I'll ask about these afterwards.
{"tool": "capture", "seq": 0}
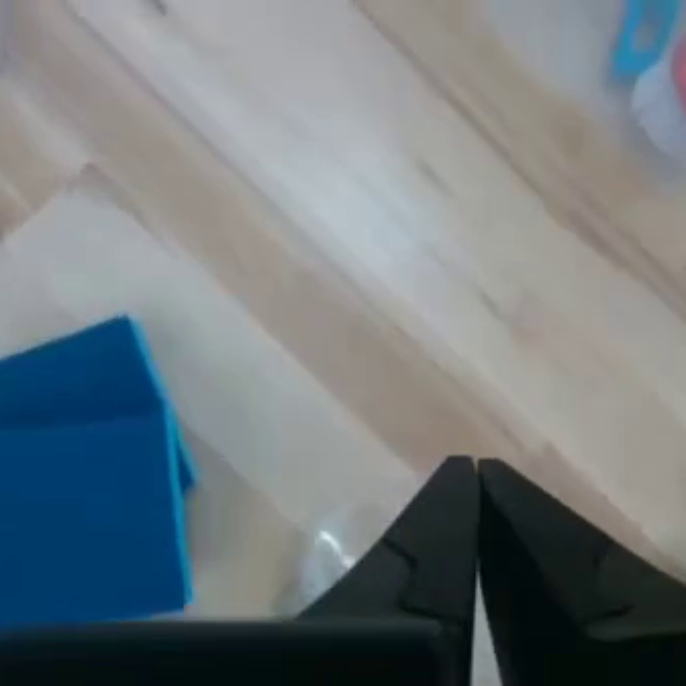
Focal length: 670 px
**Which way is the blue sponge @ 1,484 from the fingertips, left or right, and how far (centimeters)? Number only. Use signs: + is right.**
-14.1

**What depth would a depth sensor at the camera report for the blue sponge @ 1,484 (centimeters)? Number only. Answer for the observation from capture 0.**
20.9

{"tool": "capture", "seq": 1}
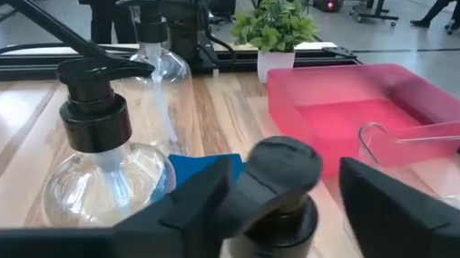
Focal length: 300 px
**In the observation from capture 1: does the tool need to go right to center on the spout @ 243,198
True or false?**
false

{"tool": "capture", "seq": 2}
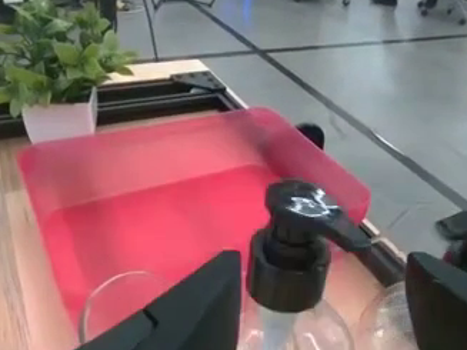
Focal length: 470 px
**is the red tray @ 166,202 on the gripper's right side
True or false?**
false

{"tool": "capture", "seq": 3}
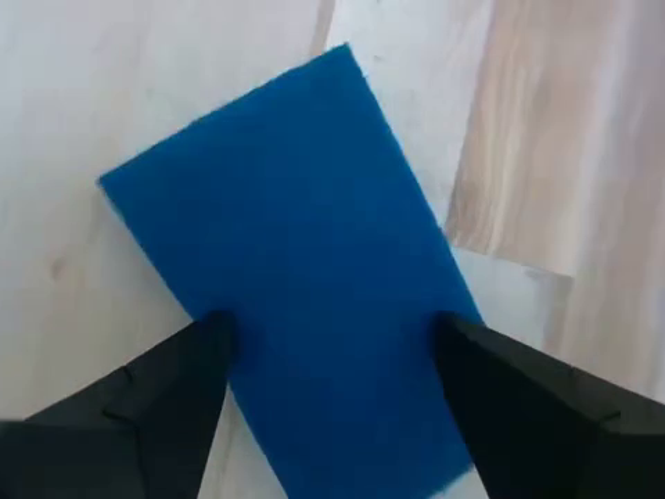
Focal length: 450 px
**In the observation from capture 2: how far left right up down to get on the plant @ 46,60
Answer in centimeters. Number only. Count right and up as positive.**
[-22.8, +1.7]

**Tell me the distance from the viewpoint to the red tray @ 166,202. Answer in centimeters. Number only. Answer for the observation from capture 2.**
46.5

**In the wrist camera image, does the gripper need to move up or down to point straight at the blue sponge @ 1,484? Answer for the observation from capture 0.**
down

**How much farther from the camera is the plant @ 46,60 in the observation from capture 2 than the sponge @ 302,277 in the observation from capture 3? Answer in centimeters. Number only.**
33.1

